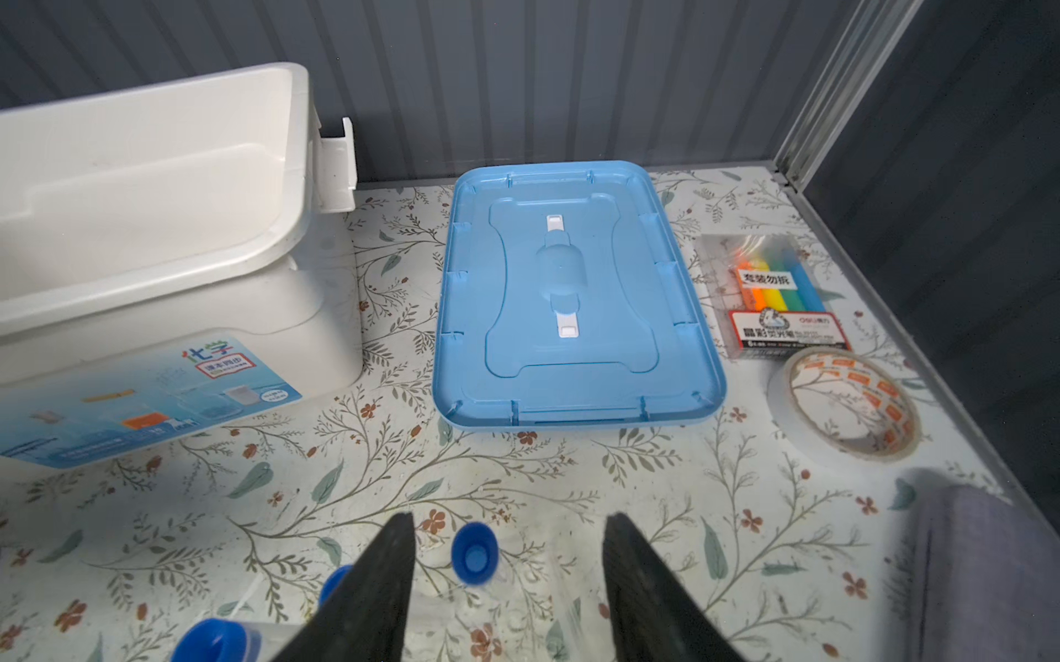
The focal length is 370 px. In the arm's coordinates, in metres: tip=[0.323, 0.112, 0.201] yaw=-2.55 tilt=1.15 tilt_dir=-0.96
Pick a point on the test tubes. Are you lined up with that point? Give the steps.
Test tubes: pixel (473, 553)
Where the gripper would land, going straight down: (520, 599)
Offset right in the image ≈ -0.011 m
Offset up in the image ≈ 0.000 m
Image right, in the arm's axes = (cos(yaw), sin(yaw)) = (cos(-2.55), sin(-2.55)) = (-0.830, -0.558)
Image up, in the arm's axes = (-sin(yaw), cos(yaw)) = (0.558, -0.830)
Move = offset right × image right + offset up × image up = -0.011 × (-0.830, -0.558) + 0.000 × (0.558, -0.830) = (0.009, 0.006) m
Goal = tip + move = (0.323, 0.112) + (0.009, 0.006) = (0.332, 0.118) m
Distance to move = √(0.009² + 0.006²) = 0.011 m
Lined up (within 0.02 m)? 0.011 < 0.02, so yes
